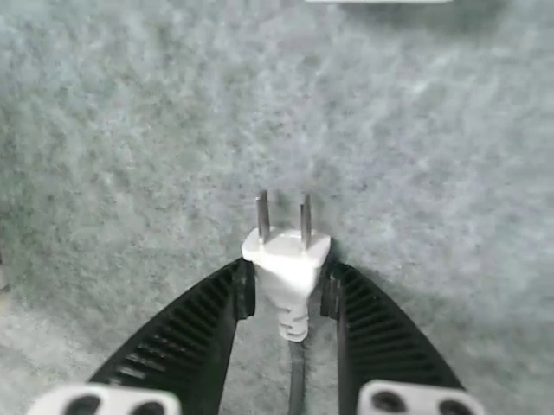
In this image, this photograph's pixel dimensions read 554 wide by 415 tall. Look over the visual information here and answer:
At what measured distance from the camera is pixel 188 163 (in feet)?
0.391

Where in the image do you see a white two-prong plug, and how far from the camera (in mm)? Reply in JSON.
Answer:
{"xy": [286, 252], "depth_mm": 109}

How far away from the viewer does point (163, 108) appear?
0.114 m

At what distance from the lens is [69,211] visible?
0.146 meters

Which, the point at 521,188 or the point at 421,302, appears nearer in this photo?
the point at 521,188

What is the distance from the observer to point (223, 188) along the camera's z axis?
11.9 centimetres

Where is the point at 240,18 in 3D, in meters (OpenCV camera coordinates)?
(-0.011, -0.046, 0.095)

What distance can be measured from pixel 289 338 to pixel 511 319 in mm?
65

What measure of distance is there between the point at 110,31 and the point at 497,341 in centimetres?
13.8

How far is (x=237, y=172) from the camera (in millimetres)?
115

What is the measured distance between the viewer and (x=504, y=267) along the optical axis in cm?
9.9

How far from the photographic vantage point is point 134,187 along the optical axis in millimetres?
130

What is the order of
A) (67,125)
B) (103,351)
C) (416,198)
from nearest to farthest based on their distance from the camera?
(416,198) < (67,125) < (103,351)

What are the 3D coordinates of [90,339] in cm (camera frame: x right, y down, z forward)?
(-8.9, 6.1, 18.0)

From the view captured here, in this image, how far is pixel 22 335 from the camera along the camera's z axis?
0.201 meters

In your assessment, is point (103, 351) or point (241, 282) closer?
point (241, 282)

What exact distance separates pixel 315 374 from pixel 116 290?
3.34 inches

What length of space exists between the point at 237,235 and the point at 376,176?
0.049 m
